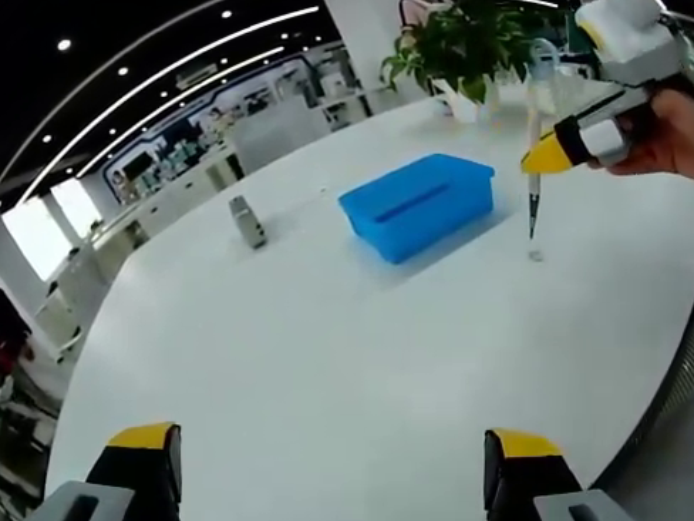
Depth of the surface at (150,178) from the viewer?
approx. 429.1 cm
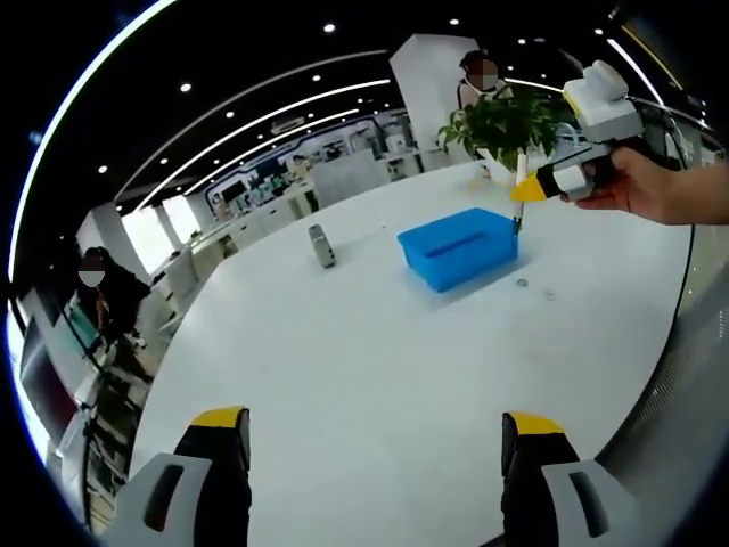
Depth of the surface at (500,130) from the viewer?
approx. 47.3 cm
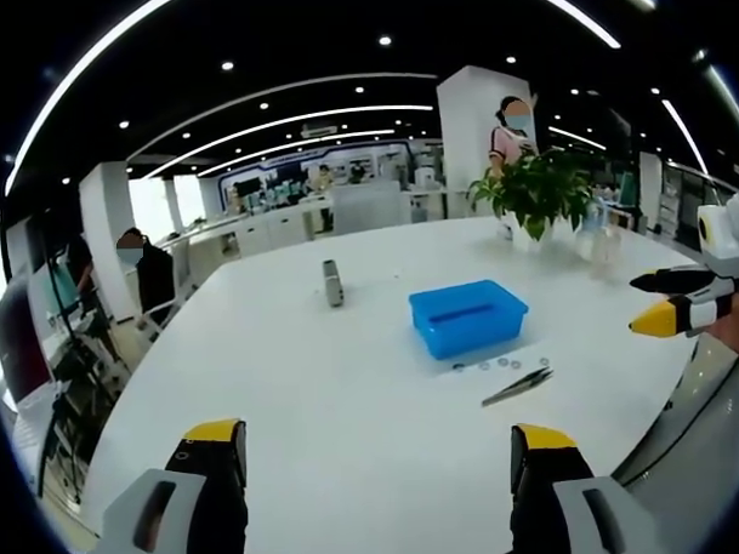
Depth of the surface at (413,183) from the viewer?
approx. 379.3 cm
